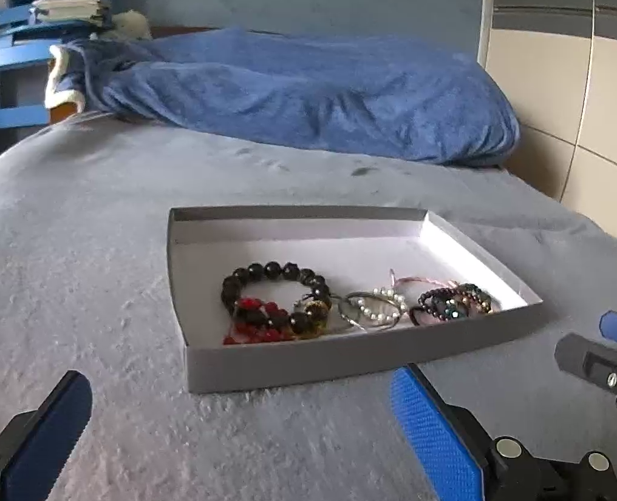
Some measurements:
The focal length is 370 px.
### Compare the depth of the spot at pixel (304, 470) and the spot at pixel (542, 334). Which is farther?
spot at pixel (542, 334)

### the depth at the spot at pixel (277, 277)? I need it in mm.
305

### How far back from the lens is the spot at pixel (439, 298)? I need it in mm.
308

